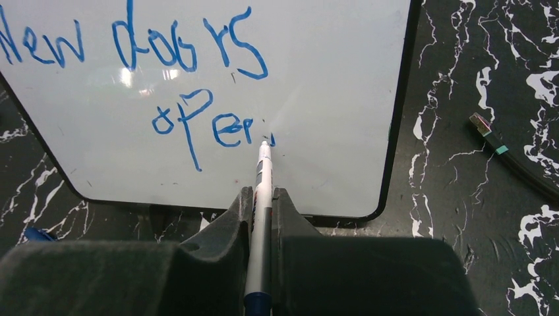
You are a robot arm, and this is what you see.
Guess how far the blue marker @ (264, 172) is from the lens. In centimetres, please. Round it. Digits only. 16
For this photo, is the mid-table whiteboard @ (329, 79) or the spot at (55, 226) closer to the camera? mid-table whiteboard @ (329, 79)
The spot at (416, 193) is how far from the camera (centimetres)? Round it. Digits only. 27
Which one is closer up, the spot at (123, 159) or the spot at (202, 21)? spot at (202, 21)
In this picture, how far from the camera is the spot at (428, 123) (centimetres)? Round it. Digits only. 29
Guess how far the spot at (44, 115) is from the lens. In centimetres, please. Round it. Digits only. 23
